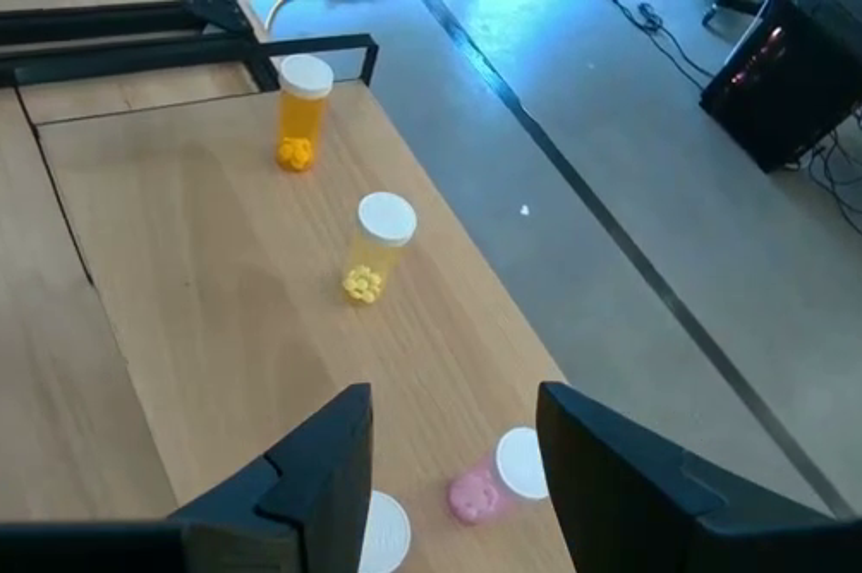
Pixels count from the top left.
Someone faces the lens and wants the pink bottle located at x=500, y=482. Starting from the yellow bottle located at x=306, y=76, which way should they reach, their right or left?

left

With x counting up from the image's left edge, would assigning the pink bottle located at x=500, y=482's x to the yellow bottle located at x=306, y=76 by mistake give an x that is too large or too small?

too large

